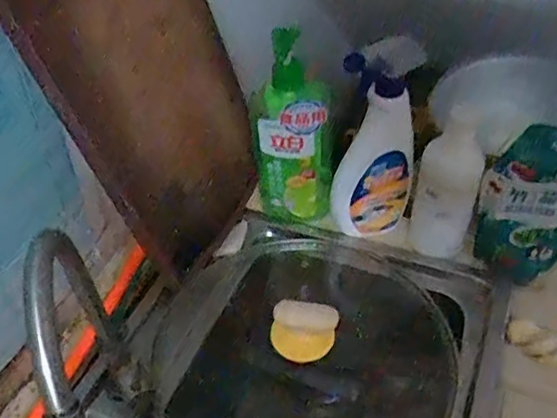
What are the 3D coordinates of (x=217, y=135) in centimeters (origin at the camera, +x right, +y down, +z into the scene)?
(-7.4, -8.9, 68.9)

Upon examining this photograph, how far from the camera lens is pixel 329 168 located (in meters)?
0.691

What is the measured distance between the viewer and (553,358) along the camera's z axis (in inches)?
23.38

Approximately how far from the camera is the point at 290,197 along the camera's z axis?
28.30 inches

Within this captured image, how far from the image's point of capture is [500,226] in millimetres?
642

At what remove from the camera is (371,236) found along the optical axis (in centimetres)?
71.5

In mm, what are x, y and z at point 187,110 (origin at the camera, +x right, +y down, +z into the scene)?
(-106, -115, 669)

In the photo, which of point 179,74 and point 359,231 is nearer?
point 179,74

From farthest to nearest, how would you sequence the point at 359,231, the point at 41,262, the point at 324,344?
1. the point at 359,231
2. the point at 324,344
3. the point at 41,262

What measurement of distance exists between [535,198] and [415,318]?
0.185 metres

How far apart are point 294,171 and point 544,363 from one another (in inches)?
13.50

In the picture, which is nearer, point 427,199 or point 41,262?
point 41,262

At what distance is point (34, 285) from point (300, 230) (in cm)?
42.7

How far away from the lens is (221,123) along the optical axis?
0.683m

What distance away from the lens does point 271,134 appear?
0.657m

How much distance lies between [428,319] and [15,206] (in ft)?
1.498

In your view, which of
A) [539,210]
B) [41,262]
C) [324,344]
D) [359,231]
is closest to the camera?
[41,262]

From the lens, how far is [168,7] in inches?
24.40

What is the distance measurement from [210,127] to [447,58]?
290 millimetres

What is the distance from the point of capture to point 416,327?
649 millimetres

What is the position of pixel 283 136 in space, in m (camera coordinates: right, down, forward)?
(0.006, -0.082, 0.649)

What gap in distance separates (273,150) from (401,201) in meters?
0.166
